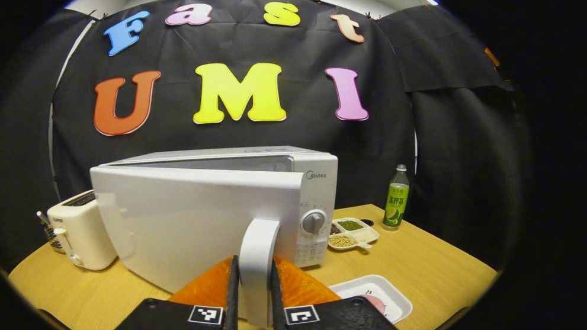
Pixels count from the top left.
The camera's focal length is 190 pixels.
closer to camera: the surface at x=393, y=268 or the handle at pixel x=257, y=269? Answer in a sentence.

In the comparison between the surface at x=393, y=268 and the handle at pixel x=257, y=269, the closer to the camera is the handle at pixel x=257, y=269.

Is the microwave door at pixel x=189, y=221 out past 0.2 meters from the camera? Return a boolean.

false

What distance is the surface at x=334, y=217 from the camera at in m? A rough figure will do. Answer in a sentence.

The surface at x=334, y=217 appears at a camera distance of 0.56 meters.

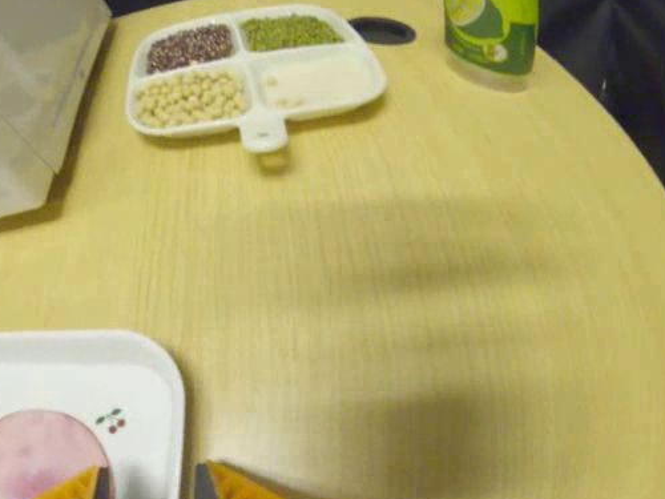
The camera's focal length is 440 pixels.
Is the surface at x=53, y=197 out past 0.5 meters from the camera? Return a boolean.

false

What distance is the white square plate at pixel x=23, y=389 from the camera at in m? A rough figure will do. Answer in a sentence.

The white square plate at pixel x=23, y=389 appears at a camera distance of 0.14 meters.

